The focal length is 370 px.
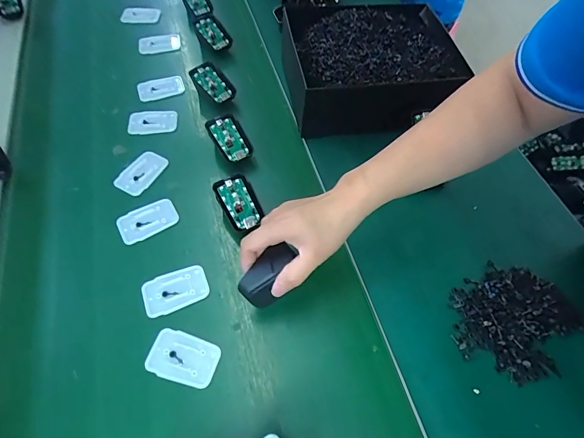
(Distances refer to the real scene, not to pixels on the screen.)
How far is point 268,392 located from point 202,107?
432 mm

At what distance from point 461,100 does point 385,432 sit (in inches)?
12.71

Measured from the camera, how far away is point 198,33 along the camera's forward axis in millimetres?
617

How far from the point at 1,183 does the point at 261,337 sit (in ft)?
1.263

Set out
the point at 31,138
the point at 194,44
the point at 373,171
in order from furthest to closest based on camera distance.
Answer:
the point at 194,44 → the point at 31,138 → the point at 373,171

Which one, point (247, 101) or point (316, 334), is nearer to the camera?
point (316, 334)

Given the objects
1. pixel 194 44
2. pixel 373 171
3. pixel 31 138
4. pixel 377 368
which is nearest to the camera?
pixel 373 171

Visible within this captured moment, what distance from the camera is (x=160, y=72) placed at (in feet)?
1.967

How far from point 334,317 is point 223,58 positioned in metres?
0.461

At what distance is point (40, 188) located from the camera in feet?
1.767

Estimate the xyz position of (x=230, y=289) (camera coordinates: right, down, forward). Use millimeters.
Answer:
(-70, 80, 420)

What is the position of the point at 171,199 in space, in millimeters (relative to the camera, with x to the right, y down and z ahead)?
(-155, -25, 477)

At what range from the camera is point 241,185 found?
0.454 meters

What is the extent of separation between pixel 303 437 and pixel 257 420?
47 mm

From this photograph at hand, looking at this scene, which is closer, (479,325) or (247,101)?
(479,325)

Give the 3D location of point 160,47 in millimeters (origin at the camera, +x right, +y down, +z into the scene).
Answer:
(-227, -297, 640)

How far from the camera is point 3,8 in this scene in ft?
2.113

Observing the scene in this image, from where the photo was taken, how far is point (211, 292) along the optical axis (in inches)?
16.38

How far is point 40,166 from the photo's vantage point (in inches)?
21.37

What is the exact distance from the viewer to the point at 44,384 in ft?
1.370

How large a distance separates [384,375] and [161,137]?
1.398 feet

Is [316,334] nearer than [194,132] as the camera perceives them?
Yes

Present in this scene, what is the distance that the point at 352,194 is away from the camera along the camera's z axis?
34.5cm
